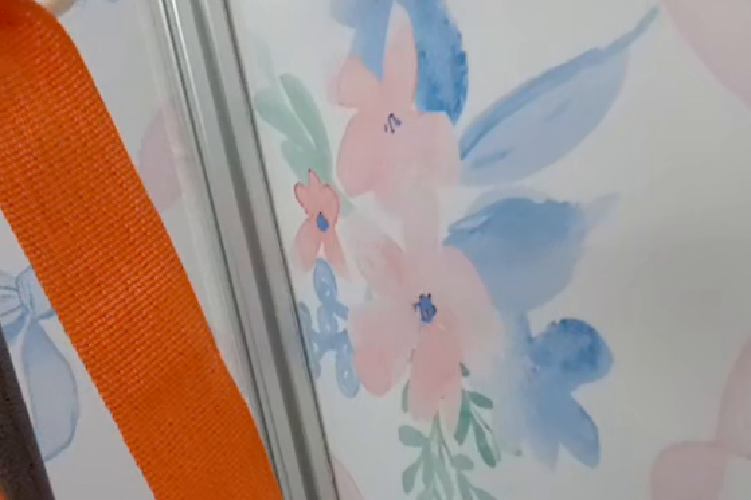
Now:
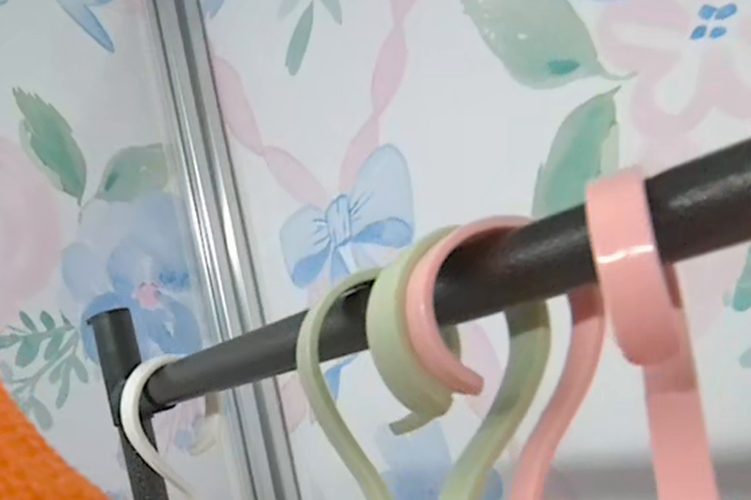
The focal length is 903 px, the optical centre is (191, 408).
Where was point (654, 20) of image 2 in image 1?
out of view
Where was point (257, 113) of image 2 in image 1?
out of view
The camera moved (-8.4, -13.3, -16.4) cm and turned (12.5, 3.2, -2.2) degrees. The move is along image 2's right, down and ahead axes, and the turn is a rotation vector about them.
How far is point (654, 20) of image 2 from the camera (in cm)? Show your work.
In image 1: out of view, so can't triangulate
Depth ~ 40.6 cm
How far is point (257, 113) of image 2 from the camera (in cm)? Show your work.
In image 1: out of view, so can't triangulate
Depth ~ 67.2 cm
